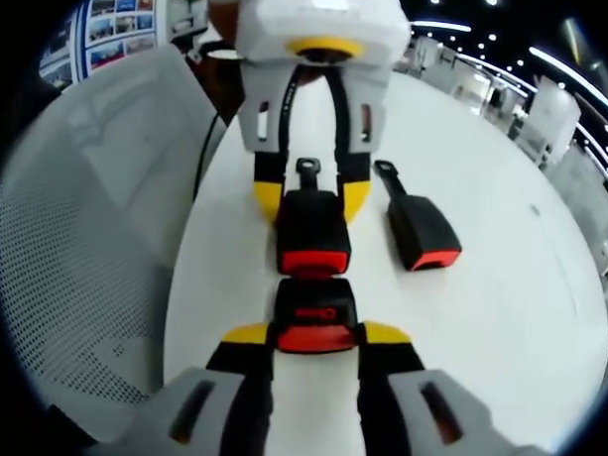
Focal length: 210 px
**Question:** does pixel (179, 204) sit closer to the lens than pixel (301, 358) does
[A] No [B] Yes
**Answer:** [A]

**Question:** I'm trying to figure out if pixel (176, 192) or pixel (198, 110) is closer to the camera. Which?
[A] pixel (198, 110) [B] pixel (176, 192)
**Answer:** [B]

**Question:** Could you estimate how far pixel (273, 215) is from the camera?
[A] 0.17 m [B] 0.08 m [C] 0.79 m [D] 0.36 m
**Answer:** [A]

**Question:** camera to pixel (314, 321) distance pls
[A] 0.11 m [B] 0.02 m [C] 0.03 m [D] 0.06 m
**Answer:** [A]

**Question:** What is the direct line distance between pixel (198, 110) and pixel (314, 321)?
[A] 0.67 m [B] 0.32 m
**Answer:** [B]

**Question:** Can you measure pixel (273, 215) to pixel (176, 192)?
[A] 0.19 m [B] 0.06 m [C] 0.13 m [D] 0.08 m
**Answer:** [C]

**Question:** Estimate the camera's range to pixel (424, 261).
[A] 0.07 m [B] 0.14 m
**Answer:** [B]

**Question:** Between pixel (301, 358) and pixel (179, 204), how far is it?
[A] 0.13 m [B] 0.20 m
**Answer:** [B]

